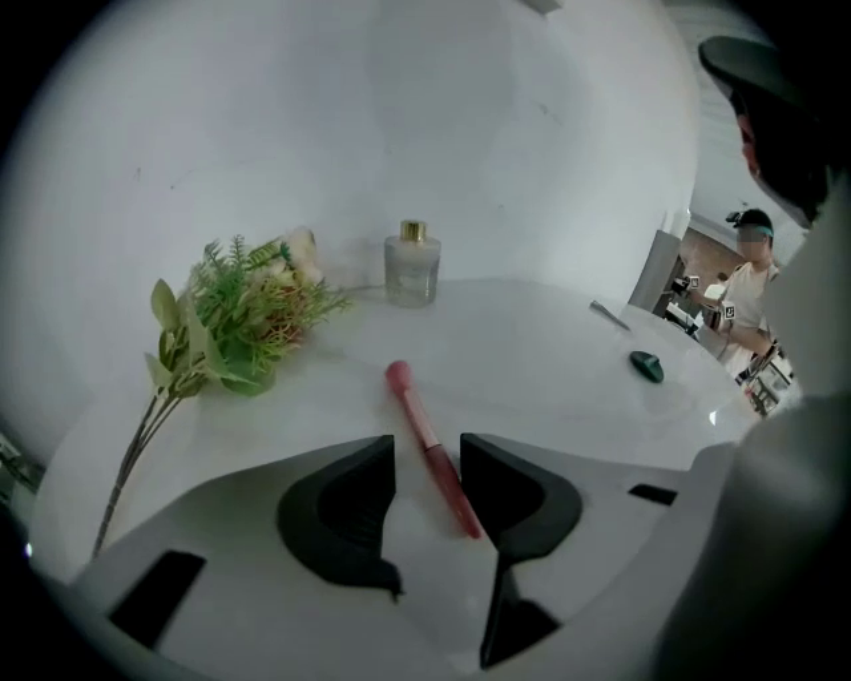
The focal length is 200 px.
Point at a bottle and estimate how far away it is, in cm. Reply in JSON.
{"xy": [412, 256], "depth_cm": 20.7}
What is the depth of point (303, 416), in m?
0.116
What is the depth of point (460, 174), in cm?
22.5
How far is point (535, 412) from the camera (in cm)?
13.0
